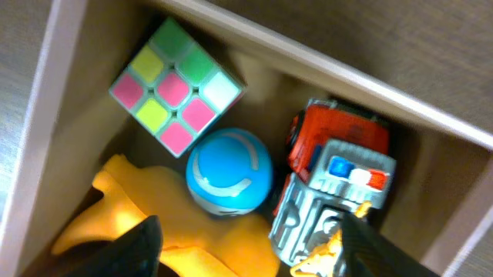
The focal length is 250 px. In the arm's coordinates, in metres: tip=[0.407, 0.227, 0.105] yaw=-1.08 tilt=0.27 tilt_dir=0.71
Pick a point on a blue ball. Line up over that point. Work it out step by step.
Blue ball: at (229, 164)
Going straight down, the gripper lands at: (250, 180)
Gap right in the picture: about -0.012 m
Gap up in the picture: about 0.010 m
Picture right, in the arm's axes = (cos(yaw), sin(yaw)) = (cos(-1.08), sin(-1.08)) = (0.471, -0.882)
Picture up, in the arm's axes = (-sin(yaw), cos(yaw)) = (0.882, 0.471)
Move = gap right * picture right + gap up * picture up = -0.012 * (0.471, -0.882) + 0.010 * (0.882, 0.471) = (0.003, 0.015) m
New position = tip + move = (0.407, 0.227) + (0.003, 0.015) = (0.410, 0.242) m
Distance to move = sqrt(0.003^2 + 0.015^2) = 0.015 m
Lined up already (within 0.02 m)? 0.015 < 0.02, so yes
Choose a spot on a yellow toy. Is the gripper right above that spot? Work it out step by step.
Yellow toy: at (212, 247)
Going straight down, the gripper lands at: (250, 180)
Gap right in the picture: about -0.024 m
Gap up in the picture: about -0.044 m
Picture right, in the arm's axes = (cos(yaw), sin(yaw)) = (cos(-1.08), sin(-1.08)) = (0.471, -0.882)
Picture up, in the arm's axes = (-sin(yaw), cos(yaw)) = (0.882, 0.471)
Move = gap right * picture right + gap up * picture up = -0.024 * (0.471, -0.882) + (-0.044) * (0.882, 0.471) = (-0.050, 0.000) m
New position = tip + move = (0.407, 0.227) + (-0.050, 0.000) = (0.357, 0.227) m
Distance to move = sqrt((-0.050)^2 + 0.000^2) = 0.050 m
Lined up (within 0.02 m)? 0.050 >= 0.02, so no
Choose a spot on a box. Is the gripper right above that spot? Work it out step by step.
Box: at (435, 222)
Going straight down, the gripper lands at: (250, 180)
Gap right in the picture: about 0.087 m
Gap up in the picture: about -0.007 m
Picture right, in the arm's axes = (cos(yaw), sin(yaw)) = (cos(-1.08), sin(-1.08)) = (0.471, -0.882)
Picture up, in the arm's axes = (-sin(yaw), cos(yaw)) = (0.882, 0.471)
Move = gap right * picture right + gap up * picture up = 0.087 * (0.471, -0.882) + (-0.007) * (0.882, 0.471) = (0.035, -0.080) m
New position = tip + move = (0.407, 0.227) + (0.035, -0.080) = (0.442, 0.147) m
Distance to move = sqrt(0.035^2 + (-0.080)^2) = 0.087 m
Lined up (within 0.02 m)? 0.087 >= 0.02, so no
